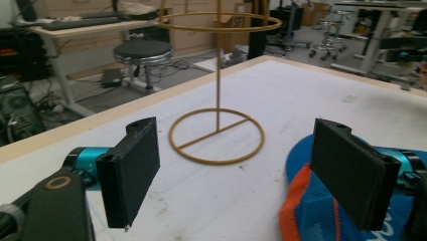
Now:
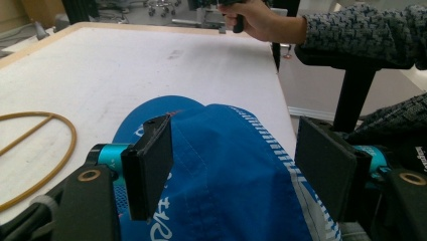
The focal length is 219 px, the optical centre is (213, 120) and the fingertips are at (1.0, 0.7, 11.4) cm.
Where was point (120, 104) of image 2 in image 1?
[296, 126]
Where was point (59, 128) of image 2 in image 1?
[253, 128]
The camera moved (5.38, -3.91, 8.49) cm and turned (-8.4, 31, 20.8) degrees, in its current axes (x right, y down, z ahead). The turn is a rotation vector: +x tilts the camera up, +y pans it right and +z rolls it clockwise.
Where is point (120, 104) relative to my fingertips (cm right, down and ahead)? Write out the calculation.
Same point in image 1: (296, 126)
Lens distortion: small
Corrected for the turn = (296, 126) rotated by (8.4, -31, -20.8) degrees = (167, 87)
Shift in x = 167 - 120 = 47 px
Pixels from centre = 167 - 213 = -46 px
Depth = (focal length * move right - pixels from centre * move ahead) / shift = (219 * 5.38 - (-46) * 8.49) / 47 = (1178.22 - (-390.54)) / 47 = 1568.76 / 47 = 33.4 cm
Right of the camera = (x - centre x) * depth / focal length = (120 - 213) * 33.4 / 219 = -14.2 cm
Down from the camera = (y - centre y) * depth / focal length = (104 - 120) * 33.4 / 219 = -2.4 cm
Offset = (right, down, depth) - fingertips = (-14.2, -2.4, 33.4) - (1.0, 0.7, 11.4) = (-15.2, -3.1, 22.0) cm
Between the fingers? no
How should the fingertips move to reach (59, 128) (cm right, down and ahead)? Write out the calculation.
Same point in image 1: (253, 128)
Lens distortion: small
Corrected for the turn = (253, 128) rotated by (8.4, -31, -20.8) degrees = (127, 102)
Shift in x = 127 - 59 = 68 px
Pixels from centre = 127 - 213 = -86 px
Depth = (focal length * move right - pixels from centre * move ahead) / shift = (219 * 5.38 - (-86) * 8.49) / 68 = (1178.22 - (-730.14)) / 68 = 1908.36 / 68 = 28.1 cm
Right of the camera = (x - centre x) * depth / focal length = (59 - 213) * 28.1 / 219 = -19.8 cm
Down from the camera = (y - centre y) * depth / focal length = (128 - 120) * 28.1 / 219 = 1.0 cm
Offset = (right, down, depth) - fingertips = (-19.8, 1.0, 28.1) - (1.0, 0.7, 11.4) = (-20.8, 0.3, 16.7) cm
Between the fingers? no
